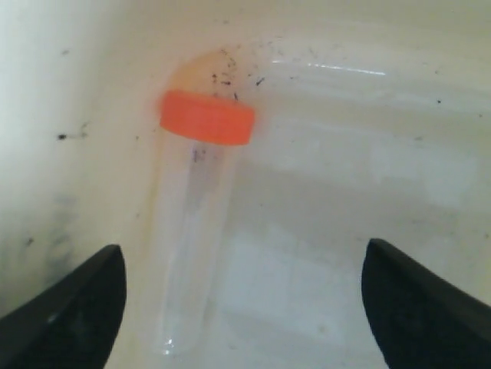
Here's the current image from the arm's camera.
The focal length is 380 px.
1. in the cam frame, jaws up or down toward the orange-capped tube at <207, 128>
up
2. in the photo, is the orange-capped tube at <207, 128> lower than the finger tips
no
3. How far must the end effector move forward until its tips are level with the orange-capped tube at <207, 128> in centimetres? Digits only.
2.9
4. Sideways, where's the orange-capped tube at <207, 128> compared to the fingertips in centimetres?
1.2 to the left
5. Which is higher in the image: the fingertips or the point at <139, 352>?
the fingertips
